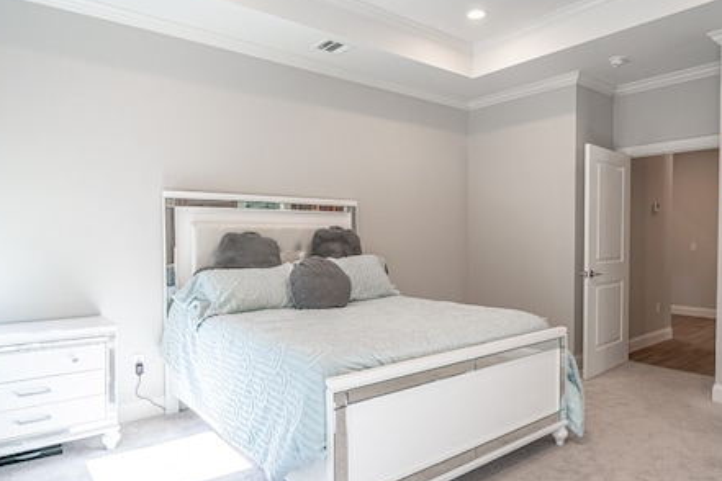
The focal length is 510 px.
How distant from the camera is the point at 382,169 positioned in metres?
4.65

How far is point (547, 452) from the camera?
8.79ft

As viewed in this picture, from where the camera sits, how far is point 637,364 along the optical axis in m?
4.49

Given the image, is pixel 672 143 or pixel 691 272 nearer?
pixel 672 143

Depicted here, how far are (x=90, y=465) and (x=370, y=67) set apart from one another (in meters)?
3.32

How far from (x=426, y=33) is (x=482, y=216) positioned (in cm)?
187

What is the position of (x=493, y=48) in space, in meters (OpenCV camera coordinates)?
(1.13, -1.62, 4.25)

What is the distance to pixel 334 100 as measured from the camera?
4370 millimetres

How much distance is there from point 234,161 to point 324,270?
3.76 feet

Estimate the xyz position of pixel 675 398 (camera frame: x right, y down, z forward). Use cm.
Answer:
(232, 116, 346)

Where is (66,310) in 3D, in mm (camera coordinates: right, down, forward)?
(-1734, 422, 3293)

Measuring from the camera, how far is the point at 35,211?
321cm

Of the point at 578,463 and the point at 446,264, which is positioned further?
the point at 446,264

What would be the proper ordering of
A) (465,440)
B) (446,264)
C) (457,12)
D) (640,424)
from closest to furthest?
(465,440) < (640,424) < (457,12) < (446,264)

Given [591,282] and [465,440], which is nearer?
[465,440]

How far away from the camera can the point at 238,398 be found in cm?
242

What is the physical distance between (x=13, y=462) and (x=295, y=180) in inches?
96.3

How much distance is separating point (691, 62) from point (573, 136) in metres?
1.04

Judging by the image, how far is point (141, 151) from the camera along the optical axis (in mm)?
3540

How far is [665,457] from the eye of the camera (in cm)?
253

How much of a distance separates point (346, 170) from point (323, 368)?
2719 mm

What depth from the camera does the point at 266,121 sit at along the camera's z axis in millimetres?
4026

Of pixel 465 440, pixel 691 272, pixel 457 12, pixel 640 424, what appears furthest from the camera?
pixel 691 272
